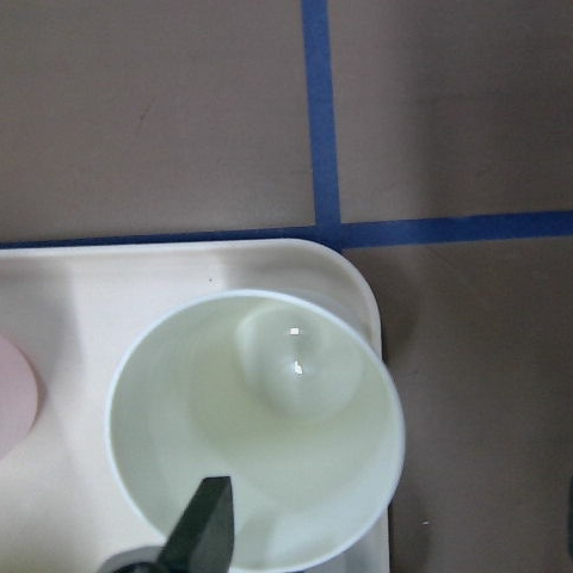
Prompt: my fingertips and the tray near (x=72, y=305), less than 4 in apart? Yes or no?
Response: No.

